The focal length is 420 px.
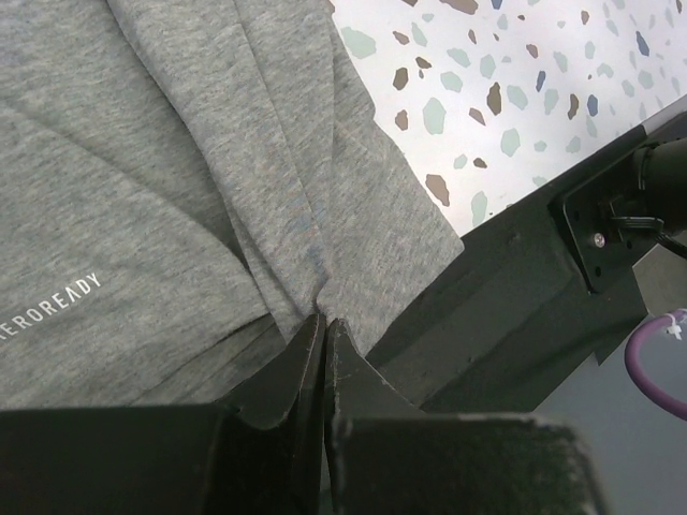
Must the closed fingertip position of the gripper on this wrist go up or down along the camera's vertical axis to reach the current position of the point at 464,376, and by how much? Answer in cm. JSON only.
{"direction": "down", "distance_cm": 3.8}

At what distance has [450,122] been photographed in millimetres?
238

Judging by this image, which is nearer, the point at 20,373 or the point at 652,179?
the point at 20,373

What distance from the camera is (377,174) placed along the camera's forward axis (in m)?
0.194

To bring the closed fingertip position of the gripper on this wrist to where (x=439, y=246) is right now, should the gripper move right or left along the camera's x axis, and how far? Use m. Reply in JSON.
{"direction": "right", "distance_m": 0.051}

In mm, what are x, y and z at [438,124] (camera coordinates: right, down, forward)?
(49, -76, 234)

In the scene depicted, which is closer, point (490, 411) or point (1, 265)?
point (1, 265)

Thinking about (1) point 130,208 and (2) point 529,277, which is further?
(2) point 529,277

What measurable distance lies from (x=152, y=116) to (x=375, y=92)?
4.31 inches

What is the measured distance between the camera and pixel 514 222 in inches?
10.01

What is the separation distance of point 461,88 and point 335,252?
0.137 m

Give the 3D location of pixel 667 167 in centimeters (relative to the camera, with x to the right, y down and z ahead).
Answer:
(21.2, -6.2, 27.6)

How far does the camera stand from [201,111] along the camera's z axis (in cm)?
15.8

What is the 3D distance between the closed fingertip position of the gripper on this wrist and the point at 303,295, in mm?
21

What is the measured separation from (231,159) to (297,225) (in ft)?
0.117

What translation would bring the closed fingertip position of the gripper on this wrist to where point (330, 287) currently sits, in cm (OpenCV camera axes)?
(0.0, -1.4, 1.8)

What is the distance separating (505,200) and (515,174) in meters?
0.020

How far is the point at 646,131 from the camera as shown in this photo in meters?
0.325

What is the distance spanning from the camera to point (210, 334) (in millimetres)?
161

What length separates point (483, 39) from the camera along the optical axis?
25.3 cm

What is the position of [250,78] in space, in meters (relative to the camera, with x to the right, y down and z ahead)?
(-0.040, -0.073, 0.166)

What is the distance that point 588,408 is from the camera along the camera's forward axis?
269mm

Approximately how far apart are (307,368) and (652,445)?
323mm

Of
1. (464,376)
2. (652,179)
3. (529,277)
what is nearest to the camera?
(464,376)

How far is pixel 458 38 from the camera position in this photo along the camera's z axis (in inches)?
9.62

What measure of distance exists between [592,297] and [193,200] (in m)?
0.255

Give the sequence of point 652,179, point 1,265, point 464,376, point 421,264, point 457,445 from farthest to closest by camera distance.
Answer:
point 652,179 > point 464,376 > point 421,264 > point 1,265 > point 457,445
